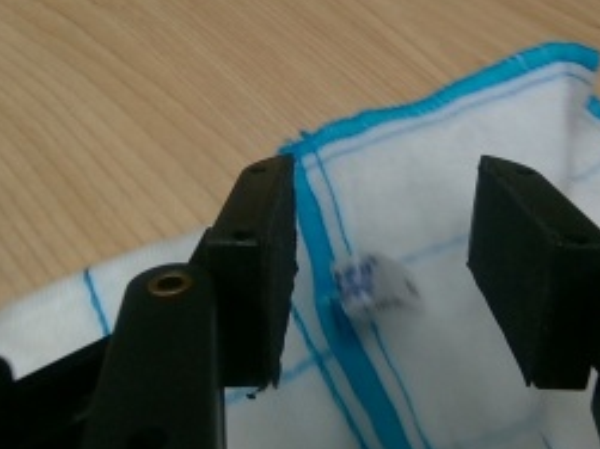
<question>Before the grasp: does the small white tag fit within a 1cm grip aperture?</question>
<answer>no</answer>
